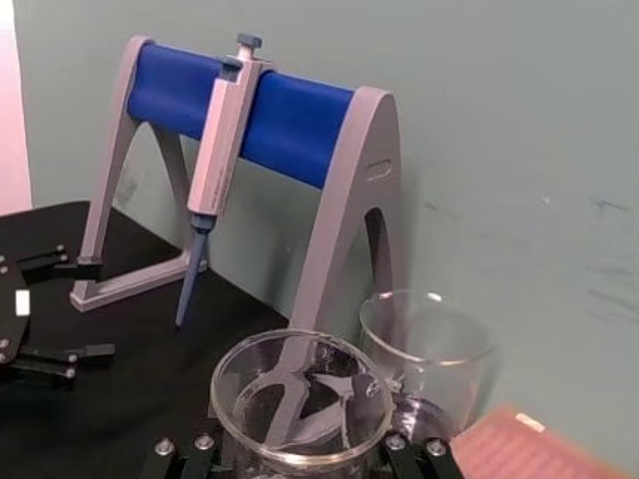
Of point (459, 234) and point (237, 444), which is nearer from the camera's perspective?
point (237, 444)

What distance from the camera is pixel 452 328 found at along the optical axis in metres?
0.451

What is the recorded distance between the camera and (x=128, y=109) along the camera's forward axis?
540mm

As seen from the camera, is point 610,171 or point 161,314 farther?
point 161,314

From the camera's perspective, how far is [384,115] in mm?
377

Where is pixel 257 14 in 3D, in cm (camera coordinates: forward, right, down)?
(54.6, -5.9, -21.5)

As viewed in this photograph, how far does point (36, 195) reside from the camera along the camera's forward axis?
1.059m

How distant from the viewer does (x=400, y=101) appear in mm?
466

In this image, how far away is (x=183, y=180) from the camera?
62.9 cm

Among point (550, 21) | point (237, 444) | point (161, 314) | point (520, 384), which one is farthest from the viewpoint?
point (161, 314)

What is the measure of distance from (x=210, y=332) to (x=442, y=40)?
346mm

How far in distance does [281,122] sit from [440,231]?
0.154 meters

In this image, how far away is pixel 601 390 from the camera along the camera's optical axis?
16.49 inches

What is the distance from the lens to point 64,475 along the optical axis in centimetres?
40.3

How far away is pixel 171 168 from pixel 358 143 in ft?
1.015

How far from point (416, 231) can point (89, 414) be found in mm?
302

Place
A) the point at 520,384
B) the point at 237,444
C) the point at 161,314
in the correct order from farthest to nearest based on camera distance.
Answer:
the point at 161,314 → the point at 520,384 → the point at 237,444

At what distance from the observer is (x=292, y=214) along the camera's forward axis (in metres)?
0.591

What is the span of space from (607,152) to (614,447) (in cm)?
20.3

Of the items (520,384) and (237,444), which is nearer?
(237,444)

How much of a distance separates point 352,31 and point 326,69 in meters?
0.043

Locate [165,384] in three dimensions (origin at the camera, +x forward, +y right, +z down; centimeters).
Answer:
(50.4, -13.4, 12.6)

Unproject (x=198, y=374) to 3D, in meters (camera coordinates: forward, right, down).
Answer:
(0.523, -0.109, 0.120)
